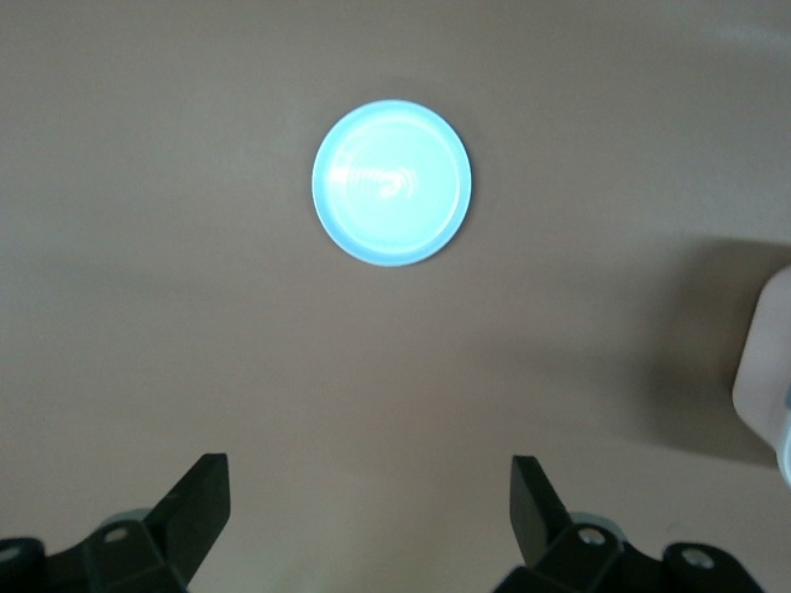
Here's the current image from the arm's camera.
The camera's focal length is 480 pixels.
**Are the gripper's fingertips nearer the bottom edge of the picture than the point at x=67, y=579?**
no

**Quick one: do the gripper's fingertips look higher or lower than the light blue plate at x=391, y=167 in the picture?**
lower

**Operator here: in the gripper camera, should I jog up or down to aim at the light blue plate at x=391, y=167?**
up

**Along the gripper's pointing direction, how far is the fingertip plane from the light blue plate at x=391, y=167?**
16.1 inches

